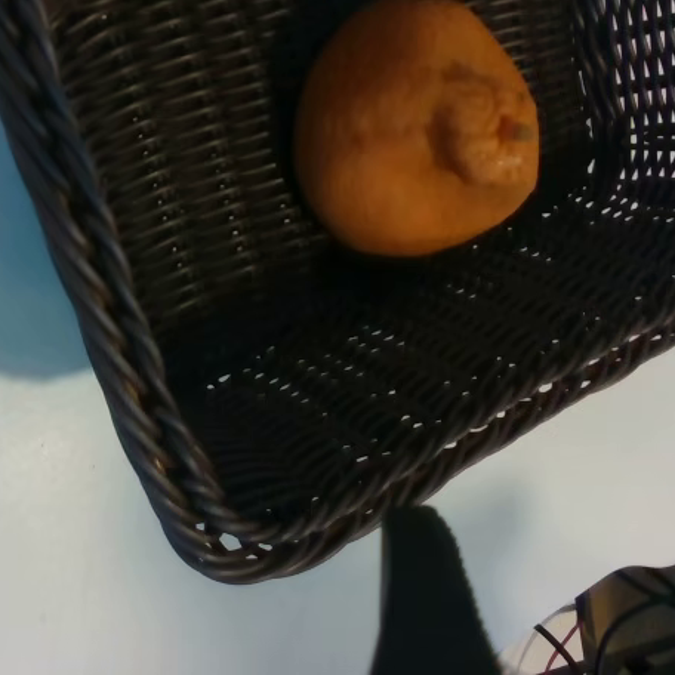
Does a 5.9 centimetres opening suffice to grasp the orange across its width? no
